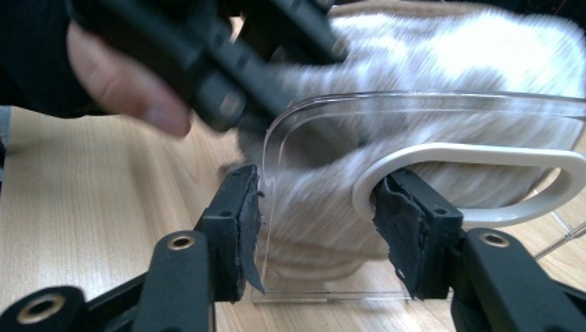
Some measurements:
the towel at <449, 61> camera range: 10.5 cm.
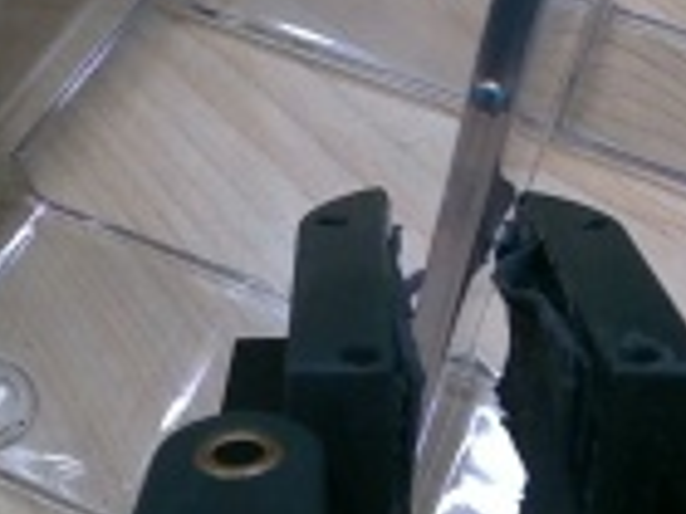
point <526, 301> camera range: 9.3 cm.
